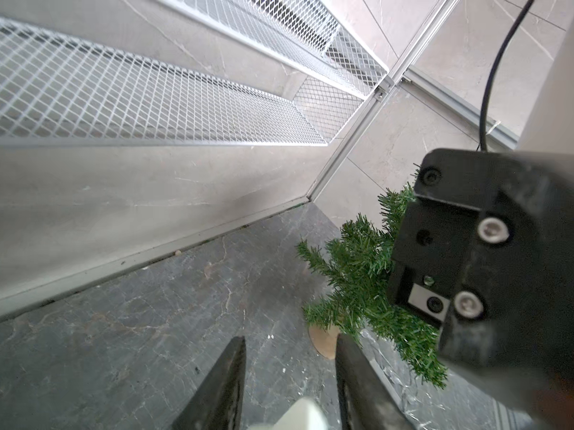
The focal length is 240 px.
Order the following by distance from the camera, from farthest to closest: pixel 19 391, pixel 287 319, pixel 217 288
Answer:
1. pixel 287 319
2. pixel 217 288
3. pixel 19 391

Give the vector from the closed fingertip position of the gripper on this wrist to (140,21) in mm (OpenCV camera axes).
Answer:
(-132, -209, 113)

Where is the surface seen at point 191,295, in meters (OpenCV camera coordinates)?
(-0.156, 0.122, 0.400)

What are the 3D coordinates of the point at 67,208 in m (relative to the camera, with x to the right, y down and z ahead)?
(-0.261, -0.007, 0.289)

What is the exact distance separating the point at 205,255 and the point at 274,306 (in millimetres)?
161

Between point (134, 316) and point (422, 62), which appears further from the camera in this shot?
point (422, 62)

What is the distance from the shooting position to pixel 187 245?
45.7 centimetres

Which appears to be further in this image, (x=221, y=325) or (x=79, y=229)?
(x=221, y=325)

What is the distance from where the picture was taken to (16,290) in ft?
0.984

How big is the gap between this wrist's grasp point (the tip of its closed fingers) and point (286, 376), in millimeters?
357

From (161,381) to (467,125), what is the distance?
2.694ft

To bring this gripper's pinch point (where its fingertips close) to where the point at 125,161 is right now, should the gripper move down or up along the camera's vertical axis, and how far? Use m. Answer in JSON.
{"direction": "up", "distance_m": 0.110}

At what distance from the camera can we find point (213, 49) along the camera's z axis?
276 mm

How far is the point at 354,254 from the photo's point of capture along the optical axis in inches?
13.55

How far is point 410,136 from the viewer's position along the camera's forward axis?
0.699 metres

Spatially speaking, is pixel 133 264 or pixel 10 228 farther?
pixel 133 264

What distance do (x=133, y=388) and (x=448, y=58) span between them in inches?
35.13

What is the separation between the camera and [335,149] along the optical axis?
0.793 meters

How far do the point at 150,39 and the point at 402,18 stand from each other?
56.0 centimetres

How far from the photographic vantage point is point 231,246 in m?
0.510

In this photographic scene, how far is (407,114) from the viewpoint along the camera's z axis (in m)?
0.692

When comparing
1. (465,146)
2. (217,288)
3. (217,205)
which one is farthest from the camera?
(465,146)

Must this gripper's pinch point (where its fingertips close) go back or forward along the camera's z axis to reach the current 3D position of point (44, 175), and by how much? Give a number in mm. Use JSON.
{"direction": "forward", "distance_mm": 149}

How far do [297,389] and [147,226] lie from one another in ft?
1.149

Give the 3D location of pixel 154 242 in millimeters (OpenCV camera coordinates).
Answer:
(-234, 44, 429)

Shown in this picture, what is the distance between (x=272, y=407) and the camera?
0.355 m

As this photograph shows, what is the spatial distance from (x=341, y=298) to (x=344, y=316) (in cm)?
3.2
